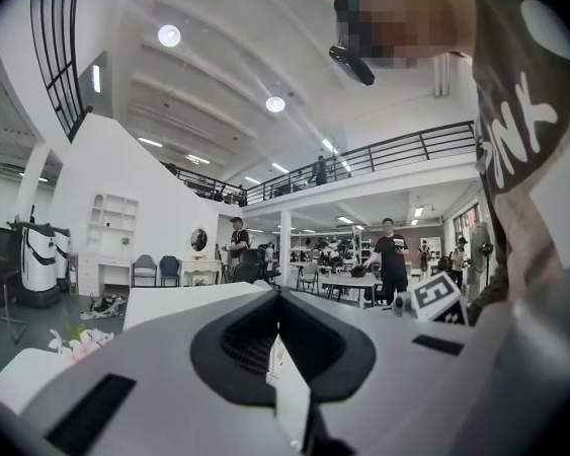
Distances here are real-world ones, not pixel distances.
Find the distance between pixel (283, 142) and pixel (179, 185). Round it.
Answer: Estimated: 5.2 m.
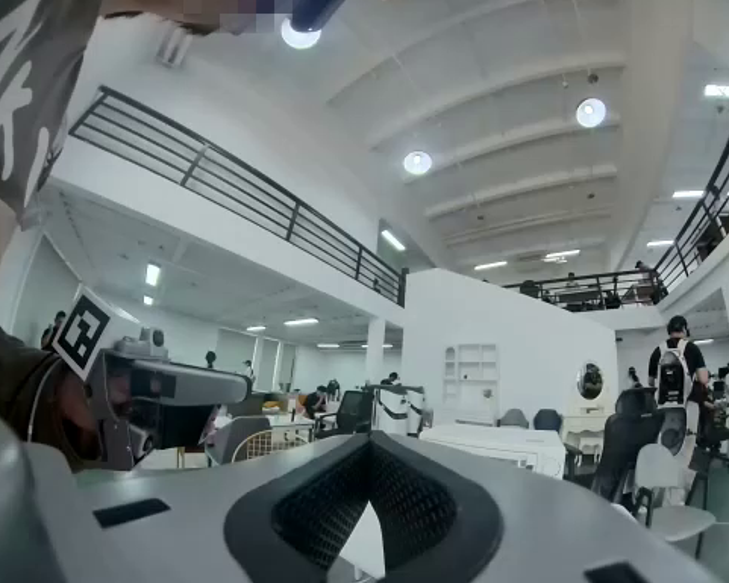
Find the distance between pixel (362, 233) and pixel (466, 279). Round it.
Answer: Estimated: 2.3 m.
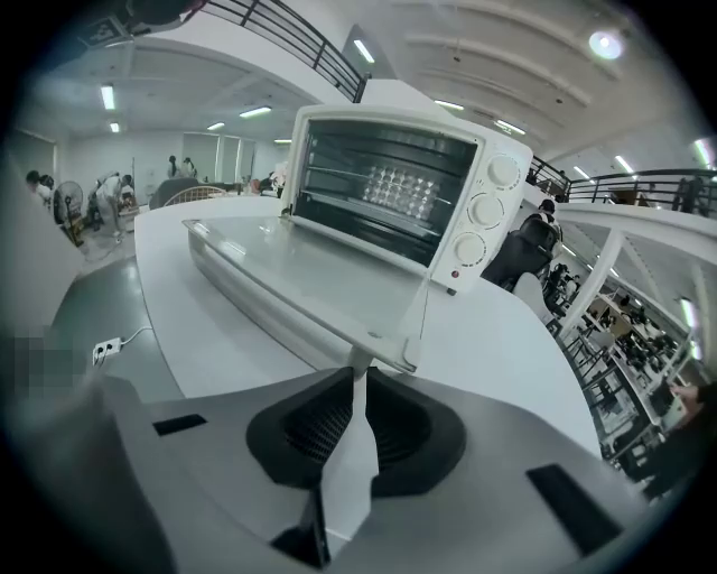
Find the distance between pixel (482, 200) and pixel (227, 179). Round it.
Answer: Estimated: 8.7 m.
